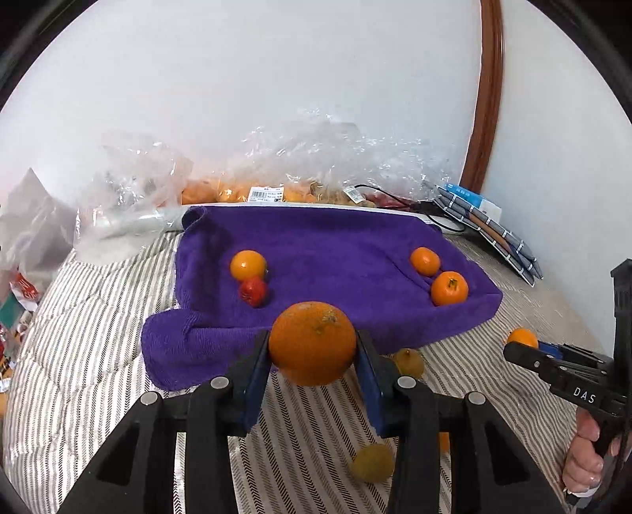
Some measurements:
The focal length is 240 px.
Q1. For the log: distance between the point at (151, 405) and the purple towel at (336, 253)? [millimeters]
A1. 262 mm

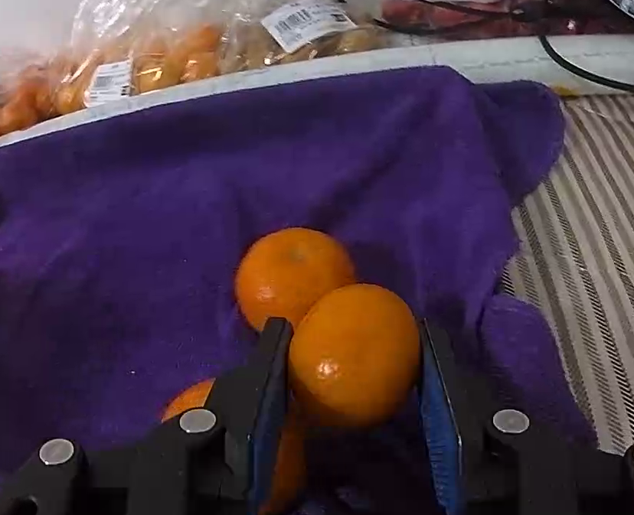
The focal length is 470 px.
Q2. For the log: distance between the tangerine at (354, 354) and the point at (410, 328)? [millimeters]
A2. 16 mm

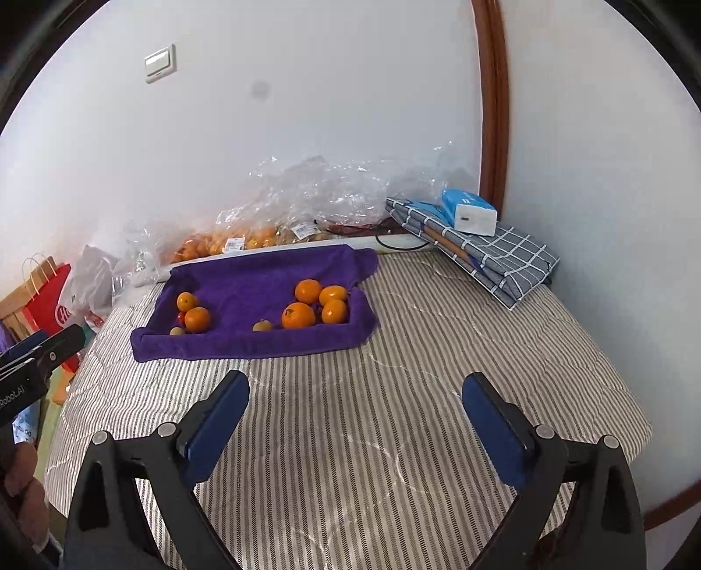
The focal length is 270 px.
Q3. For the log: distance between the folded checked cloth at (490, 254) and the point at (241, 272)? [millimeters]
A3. 432 mm

